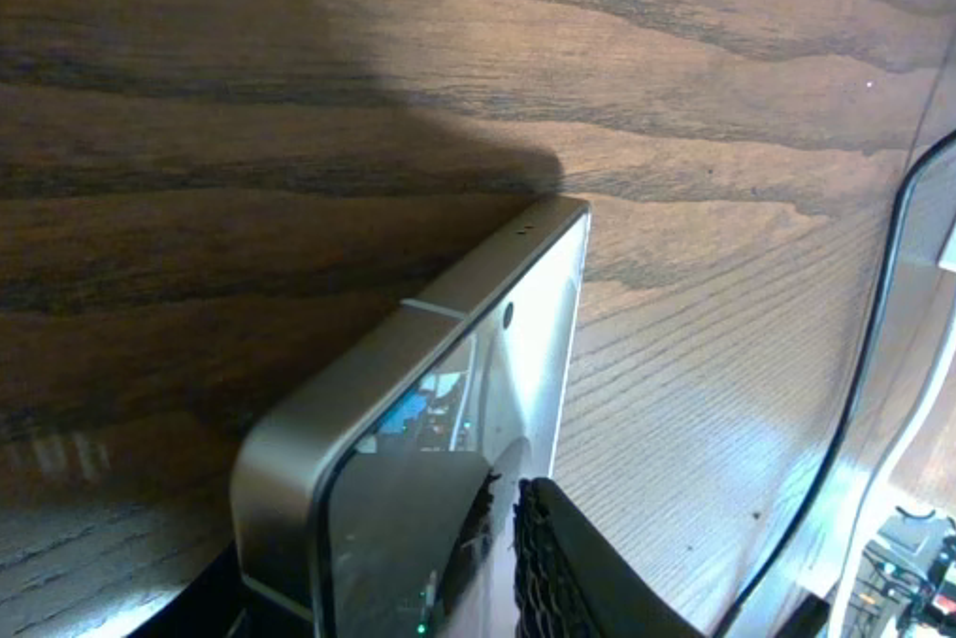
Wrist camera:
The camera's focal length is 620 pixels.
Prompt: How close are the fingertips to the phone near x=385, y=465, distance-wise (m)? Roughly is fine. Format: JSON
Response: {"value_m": 0.03}

